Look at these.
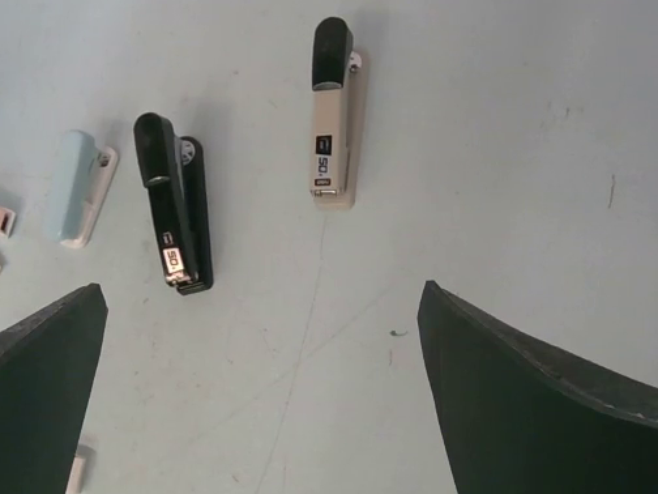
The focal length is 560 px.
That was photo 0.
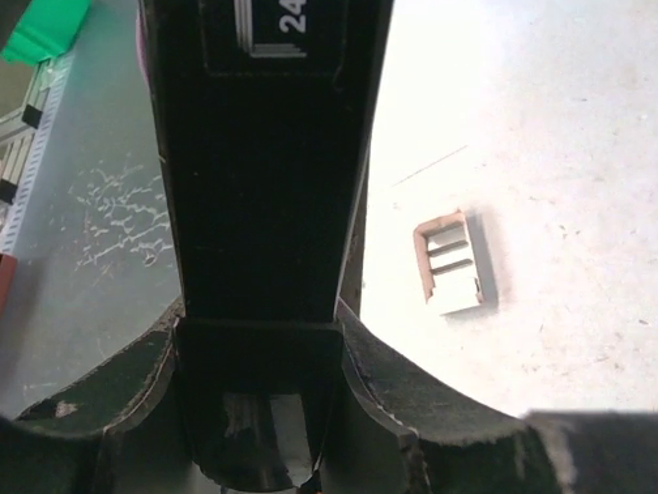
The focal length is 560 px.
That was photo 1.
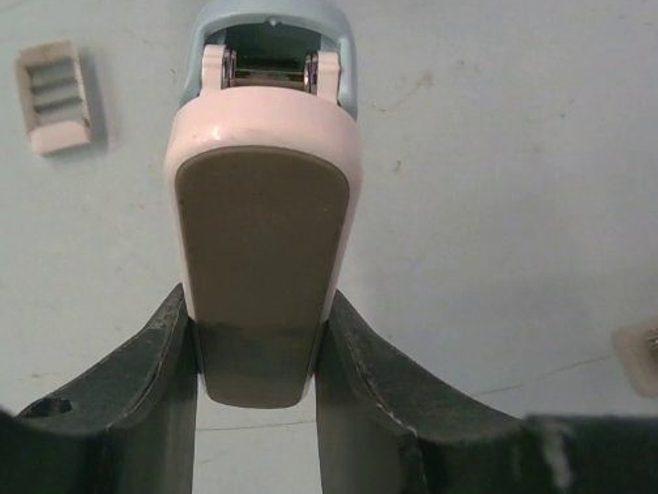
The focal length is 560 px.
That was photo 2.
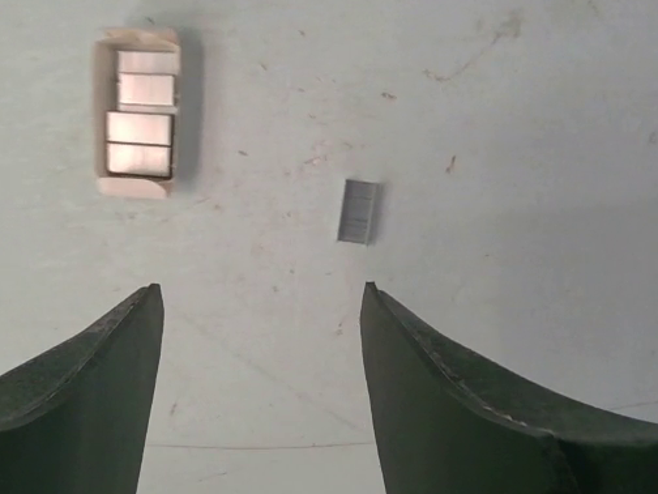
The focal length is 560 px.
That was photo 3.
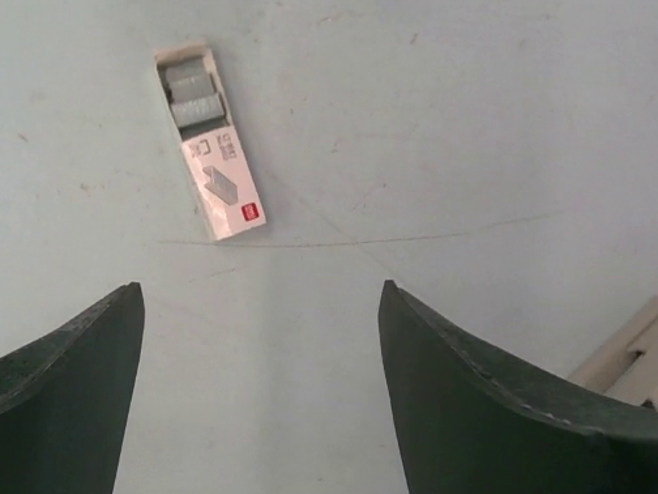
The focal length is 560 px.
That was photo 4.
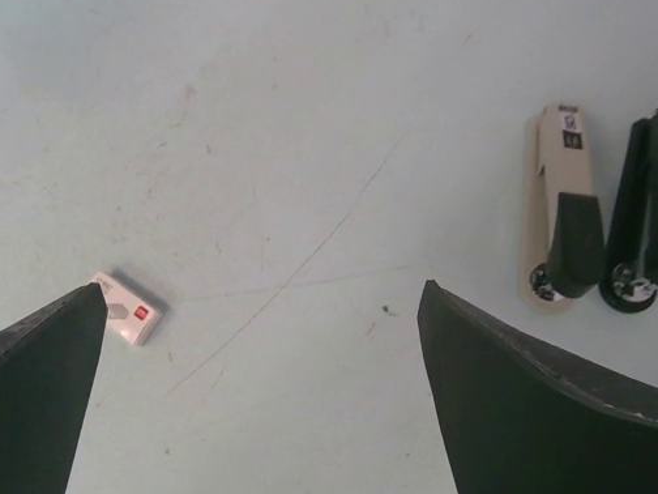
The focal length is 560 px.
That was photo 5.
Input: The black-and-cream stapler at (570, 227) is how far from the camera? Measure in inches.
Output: 14.9 inches
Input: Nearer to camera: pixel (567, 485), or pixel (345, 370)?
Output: pixel (567, 485)
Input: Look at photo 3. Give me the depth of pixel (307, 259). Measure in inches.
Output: 9.5 inches
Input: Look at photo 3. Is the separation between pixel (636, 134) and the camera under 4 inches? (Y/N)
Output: N
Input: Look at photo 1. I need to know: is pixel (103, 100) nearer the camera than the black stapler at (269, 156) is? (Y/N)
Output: N
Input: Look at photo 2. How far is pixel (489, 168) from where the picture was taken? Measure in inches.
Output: 12.1 inches
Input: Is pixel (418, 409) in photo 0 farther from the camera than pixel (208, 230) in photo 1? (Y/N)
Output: Y
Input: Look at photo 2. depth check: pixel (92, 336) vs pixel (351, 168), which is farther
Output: pixel (92, 336)
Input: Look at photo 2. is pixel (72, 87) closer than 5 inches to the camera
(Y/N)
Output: N
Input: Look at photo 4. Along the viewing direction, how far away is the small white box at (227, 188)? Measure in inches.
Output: 11.2 inches
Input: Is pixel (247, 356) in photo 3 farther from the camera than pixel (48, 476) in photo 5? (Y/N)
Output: Y
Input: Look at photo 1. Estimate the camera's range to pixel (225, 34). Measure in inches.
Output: 2.6 inches
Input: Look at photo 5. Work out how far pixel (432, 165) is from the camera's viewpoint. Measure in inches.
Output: 17.6 inches
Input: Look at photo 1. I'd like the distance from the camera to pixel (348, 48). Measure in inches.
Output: 2.6 inches
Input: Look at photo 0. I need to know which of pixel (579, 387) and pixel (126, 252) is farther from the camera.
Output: pixel (126, 252)
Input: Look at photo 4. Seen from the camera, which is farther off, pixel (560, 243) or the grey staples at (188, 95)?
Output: pixel (560, 243)
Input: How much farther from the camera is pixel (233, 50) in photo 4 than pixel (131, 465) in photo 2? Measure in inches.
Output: 9.3 inches
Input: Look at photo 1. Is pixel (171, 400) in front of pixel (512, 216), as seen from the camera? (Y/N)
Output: Y
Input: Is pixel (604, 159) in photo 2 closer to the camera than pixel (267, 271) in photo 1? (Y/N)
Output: N
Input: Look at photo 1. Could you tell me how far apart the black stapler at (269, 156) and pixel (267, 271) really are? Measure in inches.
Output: 0.9 inches
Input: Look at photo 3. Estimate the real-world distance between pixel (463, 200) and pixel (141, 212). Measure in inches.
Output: 5.3 inches
